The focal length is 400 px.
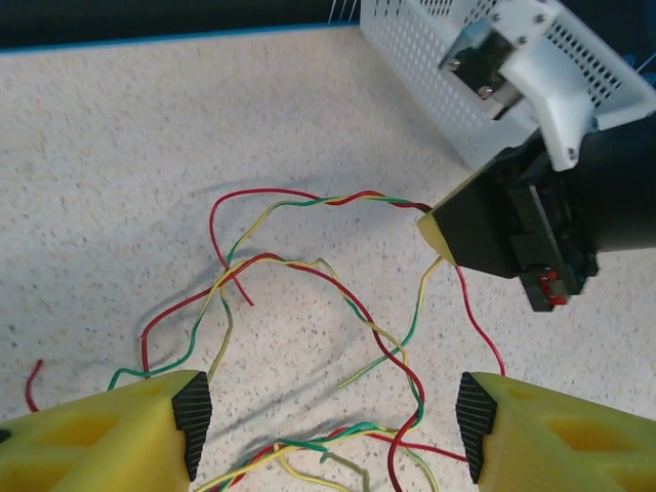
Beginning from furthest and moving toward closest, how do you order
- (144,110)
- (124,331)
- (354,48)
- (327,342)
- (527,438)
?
(354,48)
(144,110)
(327,342)
(124,331)
(527,438)

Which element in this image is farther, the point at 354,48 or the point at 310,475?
the point at 354,48

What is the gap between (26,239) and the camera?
0.285 metres

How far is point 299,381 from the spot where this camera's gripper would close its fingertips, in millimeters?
206

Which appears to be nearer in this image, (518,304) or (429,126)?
(518,304)

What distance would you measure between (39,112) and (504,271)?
39.1cm

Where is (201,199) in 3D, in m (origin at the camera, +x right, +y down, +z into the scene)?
(-0.109, -0.040, 0.343)

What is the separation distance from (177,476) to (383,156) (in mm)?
395

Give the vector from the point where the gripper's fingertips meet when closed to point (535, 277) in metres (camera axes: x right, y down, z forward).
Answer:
(0.092, -0.020, 0.085)

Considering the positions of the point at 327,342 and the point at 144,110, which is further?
the point at 144,110

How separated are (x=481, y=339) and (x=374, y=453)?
140 mm

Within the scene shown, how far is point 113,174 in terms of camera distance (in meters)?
0.332

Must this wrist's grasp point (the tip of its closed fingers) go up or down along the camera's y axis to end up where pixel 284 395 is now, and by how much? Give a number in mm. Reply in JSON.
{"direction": "down", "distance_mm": 71}

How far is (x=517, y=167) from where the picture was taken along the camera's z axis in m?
0.188

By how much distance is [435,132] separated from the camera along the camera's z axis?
484mm

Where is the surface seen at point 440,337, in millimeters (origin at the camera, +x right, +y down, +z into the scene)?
(95, 78, 339)

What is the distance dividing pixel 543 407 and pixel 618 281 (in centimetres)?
46.6

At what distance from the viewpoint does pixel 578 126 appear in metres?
0.177

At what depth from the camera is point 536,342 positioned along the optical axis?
1.195ft

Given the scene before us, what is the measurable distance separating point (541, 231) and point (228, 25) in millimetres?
472

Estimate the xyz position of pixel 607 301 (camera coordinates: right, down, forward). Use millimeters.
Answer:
(295, 60, 417)

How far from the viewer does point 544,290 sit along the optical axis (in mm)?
180

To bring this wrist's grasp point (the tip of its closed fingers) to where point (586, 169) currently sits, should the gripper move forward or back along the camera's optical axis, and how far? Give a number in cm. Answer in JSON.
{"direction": "forward", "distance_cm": 7.7}

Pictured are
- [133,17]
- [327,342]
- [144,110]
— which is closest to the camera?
[327,342]

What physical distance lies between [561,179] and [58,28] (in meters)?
0.471

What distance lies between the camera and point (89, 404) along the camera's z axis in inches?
2.88

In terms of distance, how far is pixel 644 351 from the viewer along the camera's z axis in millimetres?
395
